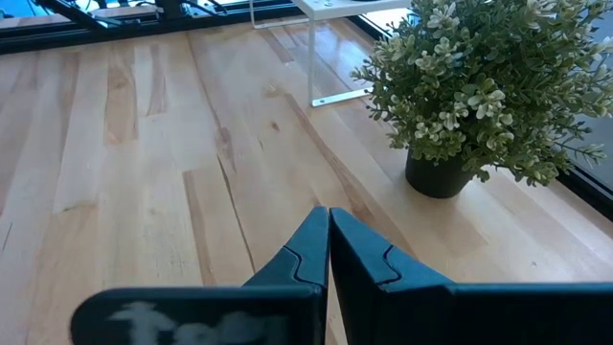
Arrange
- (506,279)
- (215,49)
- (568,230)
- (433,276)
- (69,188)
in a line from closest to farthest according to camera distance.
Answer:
(433,276) < (506,279) < (568,230) < (69,188) < (215,49)

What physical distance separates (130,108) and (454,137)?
16.84 inches

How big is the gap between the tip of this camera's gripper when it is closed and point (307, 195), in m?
0.231

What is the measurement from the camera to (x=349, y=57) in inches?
22.35

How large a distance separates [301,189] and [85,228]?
0.219m

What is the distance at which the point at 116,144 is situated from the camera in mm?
393

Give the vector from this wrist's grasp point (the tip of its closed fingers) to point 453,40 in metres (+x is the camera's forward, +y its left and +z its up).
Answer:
(0.106, -0.093, 0.109)

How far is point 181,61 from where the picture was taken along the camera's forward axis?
21.55 inches

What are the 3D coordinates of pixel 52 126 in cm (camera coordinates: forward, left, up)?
(41.6, 34.1, 6.1)

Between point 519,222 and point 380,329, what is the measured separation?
332 mm

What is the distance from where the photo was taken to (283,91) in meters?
0.483

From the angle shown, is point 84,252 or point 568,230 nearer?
point 84,252

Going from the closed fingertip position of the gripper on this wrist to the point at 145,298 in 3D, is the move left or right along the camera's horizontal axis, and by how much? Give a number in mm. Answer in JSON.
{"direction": "left", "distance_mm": 28}

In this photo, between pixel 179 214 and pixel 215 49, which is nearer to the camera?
pixel 179 214

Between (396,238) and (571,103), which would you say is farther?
(396,238)

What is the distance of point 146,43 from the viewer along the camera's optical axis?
23.37 inches

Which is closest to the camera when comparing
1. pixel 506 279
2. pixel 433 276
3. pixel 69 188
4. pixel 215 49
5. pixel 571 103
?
pixel 433 276

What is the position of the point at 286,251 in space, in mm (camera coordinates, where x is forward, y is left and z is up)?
(72, 4, -19)

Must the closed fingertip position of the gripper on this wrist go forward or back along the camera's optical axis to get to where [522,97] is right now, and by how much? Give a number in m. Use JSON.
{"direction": "forward", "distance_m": 0.096}

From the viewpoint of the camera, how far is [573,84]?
19.3 cm

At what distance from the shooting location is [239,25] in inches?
26.02

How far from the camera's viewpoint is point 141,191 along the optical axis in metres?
0.341

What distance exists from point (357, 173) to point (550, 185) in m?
0.223

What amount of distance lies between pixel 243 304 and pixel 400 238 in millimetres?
294

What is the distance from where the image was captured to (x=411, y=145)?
0.775 feet

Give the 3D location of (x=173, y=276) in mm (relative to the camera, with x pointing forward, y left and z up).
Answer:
(273, 115, -93)

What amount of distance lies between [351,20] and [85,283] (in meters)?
0.676
